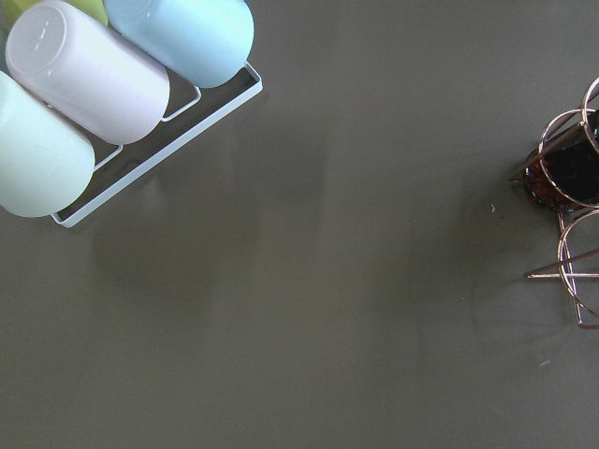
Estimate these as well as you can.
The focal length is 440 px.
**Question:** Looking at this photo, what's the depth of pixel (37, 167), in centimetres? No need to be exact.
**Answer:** Pixel (37, 167) sits about 28 centimetres away.

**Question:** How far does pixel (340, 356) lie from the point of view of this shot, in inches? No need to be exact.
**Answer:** That's 14 inches.

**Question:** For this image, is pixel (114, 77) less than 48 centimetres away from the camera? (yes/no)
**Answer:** yes

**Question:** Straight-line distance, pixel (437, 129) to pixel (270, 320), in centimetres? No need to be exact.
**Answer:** About 24 centimetres apart.

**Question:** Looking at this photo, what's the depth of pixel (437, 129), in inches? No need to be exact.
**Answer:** About 16 inches from the camera.

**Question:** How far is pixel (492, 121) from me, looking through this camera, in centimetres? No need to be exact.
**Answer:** That's 42 centimetres.

